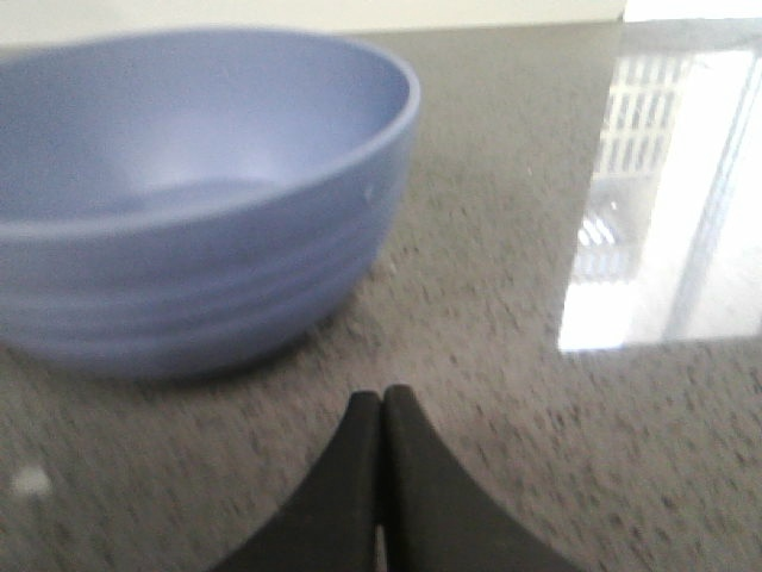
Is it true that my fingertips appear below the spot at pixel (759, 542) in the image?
No

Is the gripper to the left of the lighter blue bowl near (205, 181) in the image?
No

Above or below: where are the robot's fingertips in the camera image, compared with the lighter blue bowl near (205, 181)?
Below

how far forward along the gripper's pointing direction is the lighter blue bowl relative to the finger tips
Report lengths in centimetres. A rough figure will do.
15

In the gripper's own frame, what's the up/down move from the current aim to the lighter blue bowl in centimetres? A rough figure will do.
up 2

